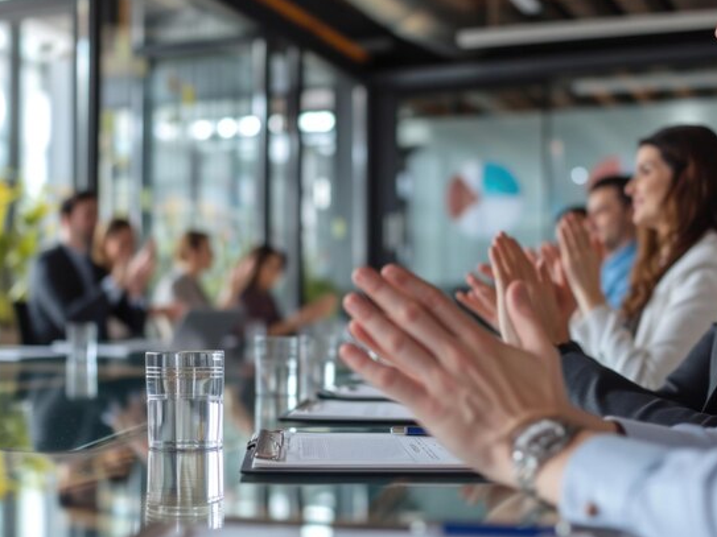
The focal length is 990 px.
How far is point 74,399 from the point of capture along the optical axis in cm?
182

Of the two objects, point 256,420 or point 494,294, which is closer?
point 256,420

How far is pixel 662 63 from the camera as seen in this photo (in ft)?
26.2

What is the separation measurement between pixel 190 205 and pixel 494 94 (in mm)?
2978

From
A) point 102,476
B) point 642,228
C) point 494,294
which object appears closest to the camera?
point 102,476

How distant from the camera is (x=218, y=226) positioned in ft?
24.5

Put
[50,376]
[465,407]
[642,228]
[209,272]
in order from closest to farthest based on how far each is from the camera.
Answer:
1. [465,407]
2. [50,376]
3. [642,228]
4. [209,272]

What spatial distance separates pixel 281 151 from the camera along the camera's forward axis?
7729mm

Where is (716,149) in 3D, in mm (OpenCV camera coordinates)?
(940, -312, 2618)

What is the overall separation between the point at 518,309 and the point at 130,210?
6.02m

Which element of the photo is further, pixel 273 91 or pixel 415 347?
pixel 273 91

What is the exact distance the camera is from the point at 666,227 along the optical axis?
2.63 m

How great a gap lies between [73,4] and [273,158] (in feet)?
8.42

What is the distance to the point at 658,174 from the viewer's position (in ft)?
8.77

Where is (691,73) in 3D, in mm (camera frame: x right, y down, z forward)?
(2677, -1573, 8011)

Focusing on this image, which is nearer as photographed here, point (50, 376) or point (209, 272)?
point (50, 376)

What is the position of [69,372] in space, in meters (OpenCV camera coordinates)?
(-0.71, 0.26, 2.42)

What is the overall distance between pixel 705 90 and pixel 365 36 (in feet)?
9.13

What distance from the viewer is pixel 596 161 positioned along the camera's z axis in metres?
8.36

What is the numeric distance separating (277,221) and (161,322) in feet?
7.82

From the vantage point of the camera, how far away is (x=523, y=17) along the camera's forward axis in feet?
25.4

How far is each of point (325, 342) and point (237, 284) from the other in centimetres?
389

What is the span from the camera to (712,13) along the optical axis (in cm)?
677
